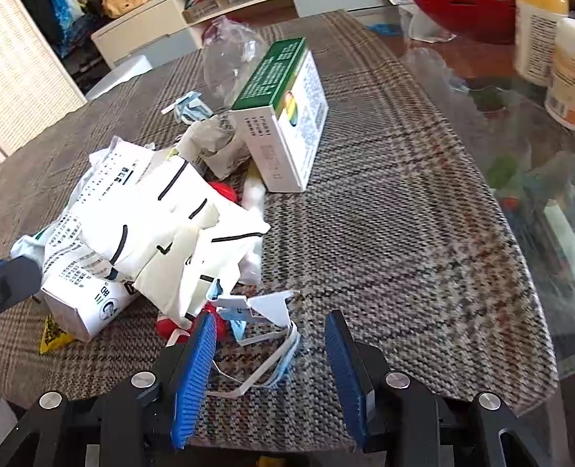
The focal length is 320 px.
How far are the green-topped box at pixel (283, 119) and the torn white packaging at pixel (163, 233) from each other, in millimetres? Format: JSON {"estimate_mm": 84}
How far is the torn white packaging at pixel (163, 233) from where the picture was taken, in millimetres? Format: JSON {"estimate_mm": 137}
How far apart are the blue-and-white mask at pixel (271, 308) and the surface at (163, 218) in real space, point to point, in millimetres? Format: JSON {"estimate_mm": 64}
is the surface at (112, 416) further away than 120 mm from cam
Format: JSON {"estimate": false}
From the camera, how far is the green-topped box at pixel (283, 119), in millimetres? Format: JSON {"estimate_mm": 161}
Tell me the distance from the viewpoint to the blue-and-white mask at pixel (271, 308). (in millimetres) Format: JSON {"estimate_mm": 124}
Guess how far the surface at (183, 345) is from the lens. (in millimetres) Format: JSON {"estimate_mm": 91}
